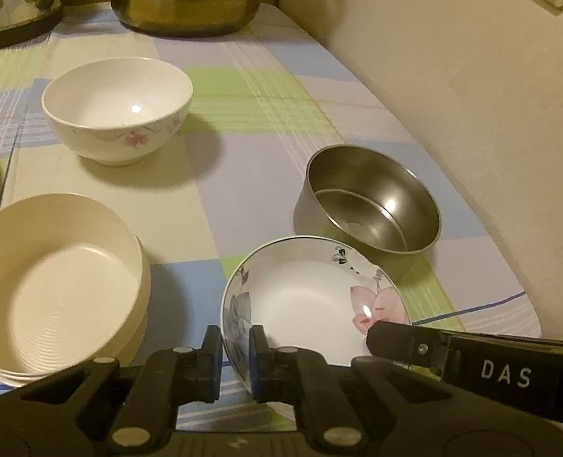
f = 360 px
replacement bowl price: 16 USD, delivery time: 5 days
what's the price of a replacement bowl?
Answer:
16 USD
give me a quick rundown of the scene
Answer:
A table with a checked pastel cloth holds several bowls and a metal cup next to a plain wall. Some larger round items are partly visible at the top edge, and the black gripper comes in from the bottom.
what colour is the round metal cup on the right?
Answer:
The metal cup is silver-grey.
Say which is nearer to the lens: the point at 361,142 or the flowered dish @ 310,307.
Answer:
the flowered dish @ 310,307
